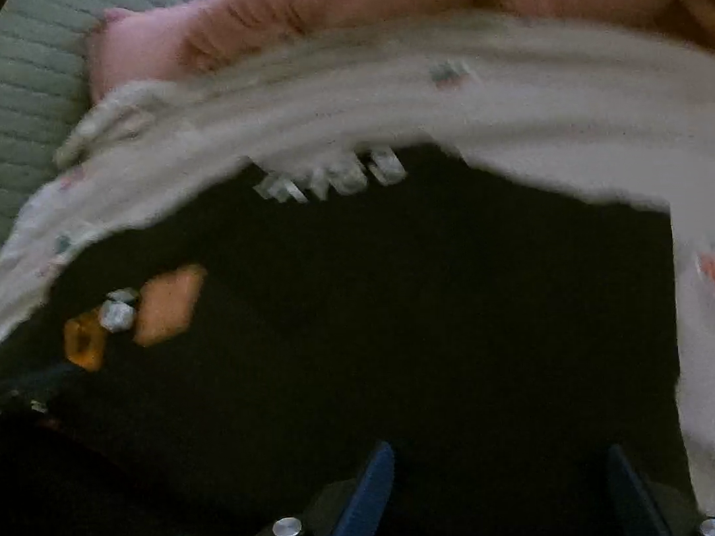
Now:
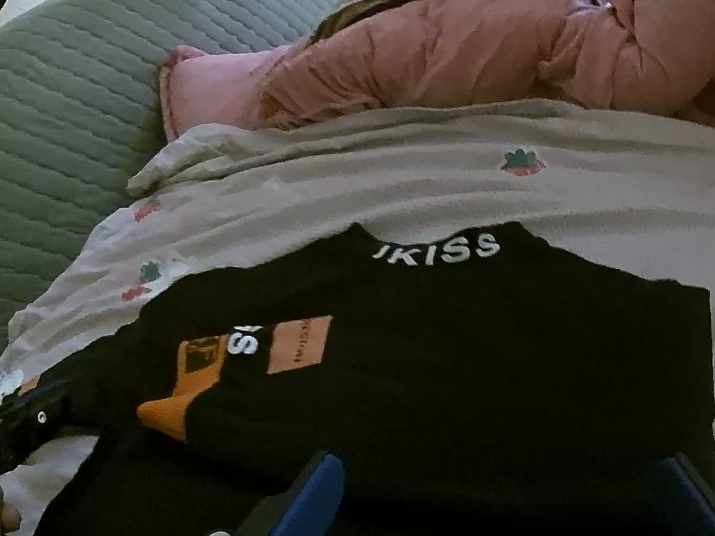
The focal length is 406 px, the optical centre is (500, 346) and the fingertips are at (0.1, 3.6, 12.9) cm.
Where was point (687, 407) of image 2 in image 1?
[646, 362]
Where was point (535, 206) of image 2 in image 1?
[457, 122]
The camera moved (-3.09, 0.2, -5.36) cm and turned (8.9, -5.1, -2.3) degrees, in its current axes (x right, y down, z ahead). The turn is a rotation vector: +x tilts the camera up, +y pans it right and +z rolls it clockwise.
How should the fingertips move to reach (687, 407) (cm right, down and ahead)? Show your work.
In image 1: (646, 362)
Lens distortion: too large to triangulate
Depth ~ 19.1 cm
Right of the camera ~ 9.6 cm
Down from the camera ~ 3.1 cm
From the fingertips = (right, down, depth) - fingertips = (9.6, 3.1, 19.1) - (0.1, 3.6, 12.9) = (9.5, -0.5, 6.2) cm
Between the fingers? no
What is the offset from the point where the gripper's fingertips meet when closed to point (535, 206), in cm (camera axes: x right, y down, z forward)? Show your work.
In image 1: (457, 122)
Lens distortion: too large to triangulate
Depth ~ 32.9 cm
Right of the camera ~ 3.0 cm
Down from the camera ~ -11.9 cm
From the fingertips = (right, down, depth) - fingertips = (3.0, -11.9, 32.9) - (0.1, 3.6, 12.9) = (2.9, -15.5, 20.0) cm
Between the fingers? no
